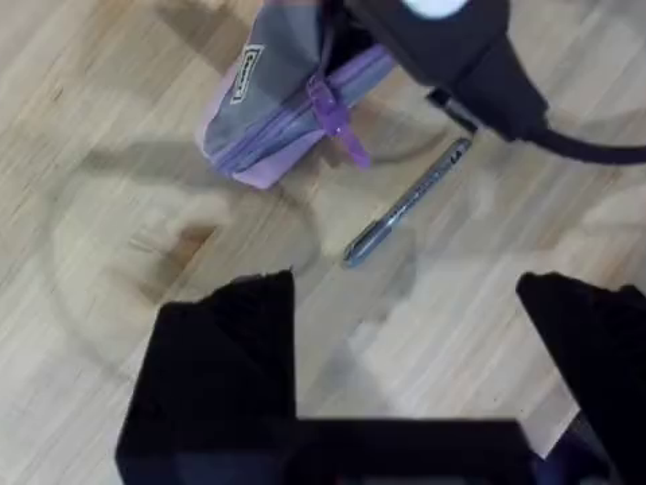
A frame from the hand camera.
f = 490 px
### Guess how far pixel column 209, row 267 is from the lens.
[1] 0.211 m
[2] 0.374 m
2

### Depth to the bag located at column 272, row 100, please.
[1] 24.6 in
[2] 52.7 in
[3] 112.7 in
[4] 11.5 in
4

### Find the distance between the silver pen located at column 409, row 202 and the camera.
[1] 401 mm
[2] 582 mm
1

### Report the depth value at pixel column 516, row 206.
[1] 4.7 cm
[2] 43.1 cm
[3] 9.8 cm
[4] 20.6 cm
2

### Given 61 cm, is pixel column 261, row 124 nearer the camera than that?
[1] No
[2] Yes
2

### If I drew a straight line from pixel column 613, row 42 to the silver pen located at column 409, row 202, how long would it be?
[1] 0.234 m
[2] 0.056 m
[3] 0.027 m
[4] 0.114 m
1

